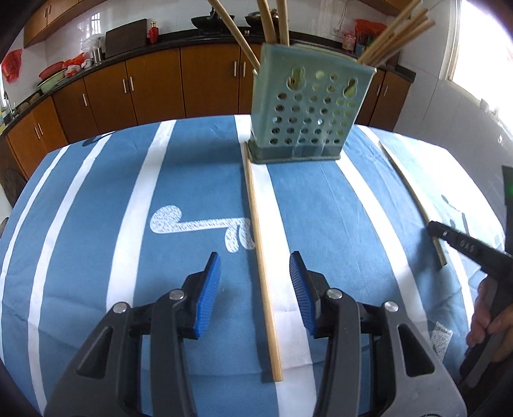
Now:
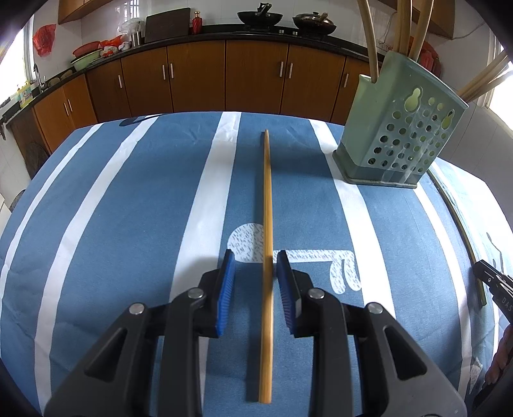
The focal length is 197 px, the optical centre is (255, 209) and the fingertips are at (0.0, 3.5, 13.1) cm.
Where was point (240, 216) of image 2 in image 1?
[161, 201]
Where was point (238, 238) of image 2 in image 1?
[157, 217]
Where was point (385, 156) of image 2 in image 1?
[286, 134]
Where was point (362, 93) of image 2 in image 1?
[255, 84]
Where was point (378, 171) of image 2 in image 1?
[285, 148]
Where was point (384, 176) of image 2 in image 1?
[294, 152]
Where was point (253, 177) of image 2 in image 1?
[174, 172]
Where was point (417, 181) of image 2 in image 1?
[339, 152]
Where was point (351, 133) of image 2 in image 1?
[254, 121]
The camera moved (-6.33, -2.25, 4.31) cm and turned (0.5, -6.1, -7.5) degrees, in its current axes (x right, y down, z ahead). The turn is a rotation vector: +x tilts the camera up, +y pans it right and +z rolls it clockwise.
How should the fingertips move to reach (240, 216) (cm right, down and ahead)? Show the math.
In image 1: (161, 201)
Lens distortion: too large to triangulate
Depth ≈ 15.2 cm
Right of the camera = (x − centre x) × depth ÷ focal length = (240 − 255) × 15.2 ÷ 197 = -1.2 cm
Down from the camera = (y − centre y) × depth ÷ focal length = (216 − 209) × 15.2 ÷ 197 = 0.5 cm
From the fingertips = (right, down, depth) − fingertips = (-1.2, 0.5, 15.2) − (0.0, 3.5, 13.1) = (-1.2, -3.0, 2.1) cm
Between the fingers? no
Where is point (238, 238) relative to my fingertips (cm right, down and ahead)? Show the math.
In image 1: (157, 217)
Lens distortion: too large to triangulate
Depth ≈ 13.9 cm
Right of the camera = (x − centre x) × depth ÷ focal length = (238 − 255) × 13.9 ÷ 197 = -1.2 cm
Down from the camera = (y − centre y) × depth ÷ focal length = (238 − 209) × 13.9 ÷ 197 = 2.0 cm
From the fingertips = (right, down, depth) − fingertips = (-1.2, 2.0, 13.9) − (0.0, 3.5, 13.1) = (-1.2, -1.5, 0.8) cm
Between the fingers? maybe
